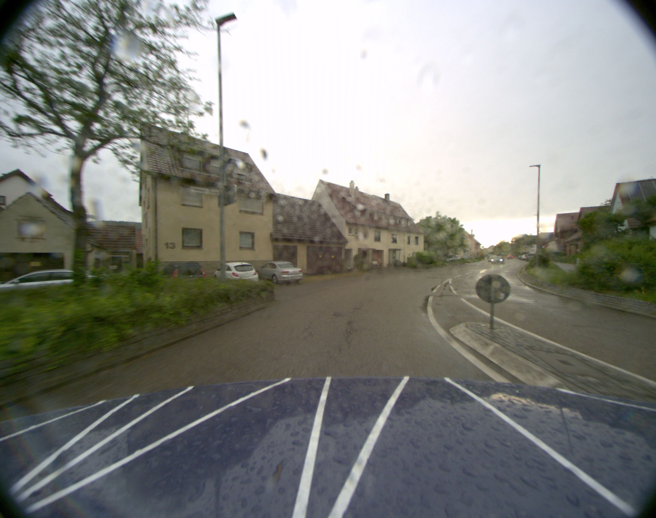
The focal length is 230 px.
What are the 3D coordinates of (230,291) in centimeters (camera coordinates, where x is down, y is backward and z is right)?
(79, -607, -260)

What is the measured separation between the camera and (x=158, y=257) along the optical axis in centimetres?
1437

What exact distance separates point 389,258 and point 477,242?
198 ft

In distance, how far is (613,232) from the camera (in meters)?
20.5

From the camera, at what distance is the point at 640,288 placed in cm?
832

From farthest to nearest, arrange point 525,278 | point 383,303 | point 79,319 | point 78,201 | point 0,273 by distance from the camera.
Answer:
point 525,278
point 0,273
point 383,303
point 78,201
point 79,319

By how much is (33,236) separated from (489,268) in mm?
42002

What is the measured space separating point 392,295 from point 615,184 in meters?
31.3

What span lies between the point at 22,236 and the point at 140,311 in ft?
42.5

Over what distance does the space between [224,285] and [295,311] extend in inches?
106

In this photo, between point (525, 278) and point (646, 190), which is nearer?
point (525, 278)

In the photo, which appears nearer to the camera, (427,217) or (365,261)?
(365,261)

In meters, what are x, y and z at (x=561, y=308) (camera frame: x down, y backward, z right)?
(2.15, -10.57, 10.65)

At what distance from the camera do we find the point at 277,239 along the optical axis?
19.2m

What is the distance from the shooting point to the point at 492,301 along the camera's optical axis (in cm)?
456

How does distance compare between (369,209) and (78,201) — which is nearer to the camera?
(78,201)

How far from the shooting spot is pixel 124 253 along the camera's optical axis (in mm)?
20482

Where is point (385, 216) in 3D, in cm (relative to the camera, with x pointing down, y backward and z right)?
(-615, -3133, 765)

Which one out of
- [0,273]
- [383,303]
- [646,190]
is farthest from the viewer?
[646,190]

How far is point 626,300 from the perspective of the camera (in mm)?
8087

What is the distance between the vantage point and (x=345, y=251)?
26.7 meters

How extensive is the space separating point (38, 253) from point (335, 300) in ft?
48.5

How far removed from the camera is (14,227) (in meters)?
10.8
